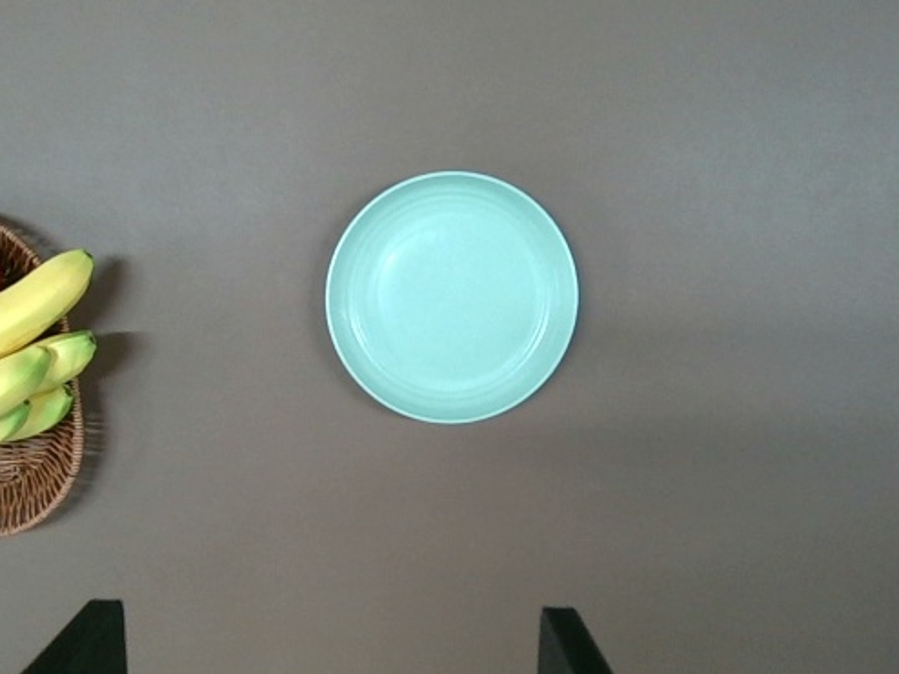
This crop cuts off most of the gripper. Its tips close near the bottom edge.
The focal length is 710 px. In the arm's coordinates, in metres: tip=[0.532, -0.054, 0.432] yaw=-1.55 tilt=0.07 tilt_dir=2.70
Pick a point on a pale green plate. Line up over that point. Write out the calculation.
Pale green plate: at (452, 294)
Where the gripper would land: (380, 379)
Error right in the image ~ 0.060 m
Error up in the image ~ 0.068 m
Image right, in the arm's axes = (cos(yaw), sin(yaw)) = (cos(-1.55), sin(-1.55)) = (0.021, -1.000)
Image up, in the arm's axes = (-sin(yaw), cos(yaw)) = (1.000, 0.021)
Move = error right * image right + error up * image up = 0.060 * (0.021, -1.000) + 0.068 * (1.000, 0.021) = (0.069, -0.059) m
New position = tip + move = (0.532, -0.054) + (0.069, -0.059) = (0.601, -0.113) m
Length of the move = sqrt(0.069**2 + (-0.059)**2) = 0.091 m
Lined up already (within 0.02 m)? 0.091 >= 0.02, so no
